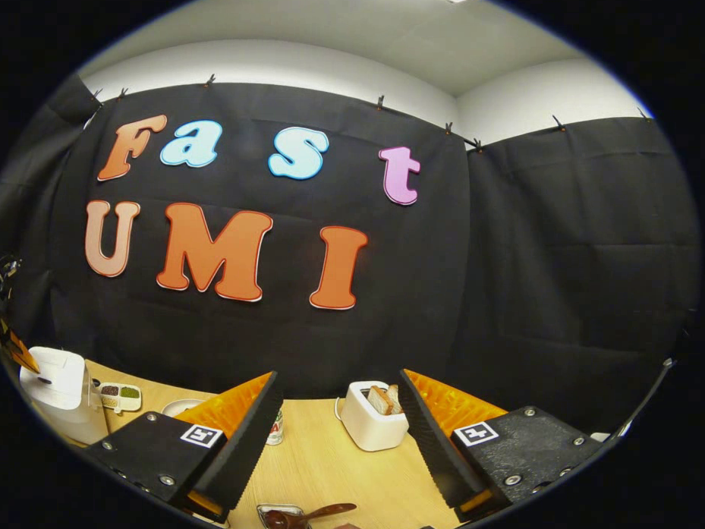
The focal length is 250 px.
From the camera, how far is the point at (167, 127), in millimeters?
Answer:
544
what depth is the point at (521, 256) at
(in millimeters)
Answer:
733
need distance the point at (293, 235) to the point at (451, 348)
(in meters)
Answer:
0.817
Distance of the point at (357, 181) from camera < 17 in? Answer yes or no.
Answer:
No
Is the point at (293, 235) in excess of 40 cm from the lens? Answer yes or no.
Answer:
Yes
